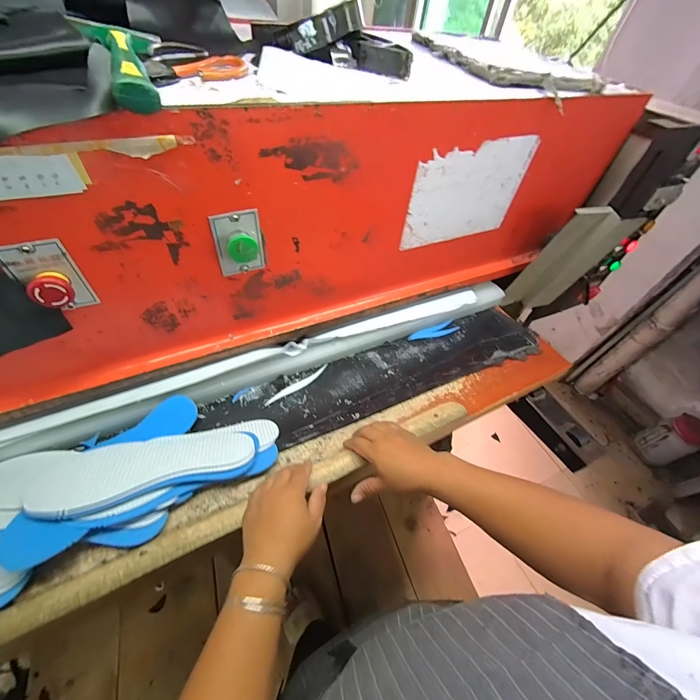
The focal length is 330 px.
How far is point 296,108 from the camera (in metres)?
0.355

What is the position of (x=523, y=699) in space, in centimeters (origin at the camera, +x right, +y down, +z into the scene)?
(9.2, 18.5, 17.3)

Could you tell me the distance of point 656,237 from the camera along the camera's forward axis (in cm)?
133.3

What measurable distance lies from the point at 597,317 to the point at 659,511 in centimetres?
92.9

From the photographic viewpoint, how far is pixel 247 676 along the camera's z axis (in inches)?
11.14

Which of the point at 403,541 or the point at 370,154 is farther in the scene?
the point at 403,541

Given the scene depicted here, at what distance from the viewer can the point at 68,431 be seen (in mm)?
503

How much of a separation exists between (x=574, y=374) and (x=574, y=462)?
161.5 centimetres

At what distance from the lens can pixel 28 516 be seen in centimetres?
39.0

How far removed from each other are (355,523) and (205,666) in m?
1.035

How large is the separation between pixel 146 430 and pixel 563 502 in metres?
0.566

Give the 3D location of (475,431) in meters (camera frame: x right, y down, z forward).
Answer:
(0.632, 0.409, 1.640)

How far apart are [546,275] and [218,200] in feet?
2.335

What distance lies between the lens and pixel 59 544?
0.378 meters

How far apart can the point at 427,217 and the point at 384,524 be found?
1124 millimetres

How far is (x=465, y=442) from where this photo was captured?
160.3cm

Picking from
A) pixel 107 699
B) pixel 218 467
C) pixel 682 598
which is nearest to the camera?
pixel 682 598

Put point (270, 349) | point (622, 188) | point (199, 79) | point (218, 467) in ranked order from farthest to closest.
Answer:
point (622, 188) > point (270, 349) > point (218, 467) > point (199, 79)

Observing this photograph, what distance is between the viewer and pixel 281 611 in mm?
325

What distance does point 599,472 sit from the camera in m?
1.624

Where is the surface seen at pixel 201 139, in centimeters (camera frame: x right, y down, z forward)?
(-15.3, -21.7, 33.6)

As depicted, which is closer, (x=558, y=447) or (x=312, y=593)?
(x=558, y=447)

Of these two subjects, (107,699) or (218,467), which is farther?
(107,699)
